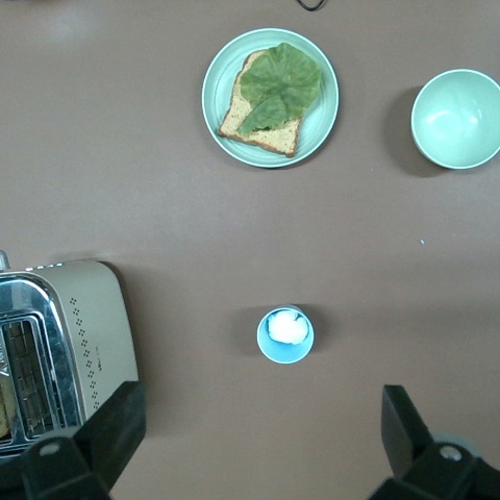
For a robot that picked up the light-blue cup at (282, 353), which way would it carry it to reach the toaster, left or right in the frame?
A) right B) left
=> B)
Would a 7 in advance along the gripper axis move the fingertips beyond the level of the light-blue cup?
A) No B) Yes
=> A)
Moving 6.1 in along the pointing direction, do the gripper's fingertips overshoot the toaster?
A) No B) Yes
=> A)
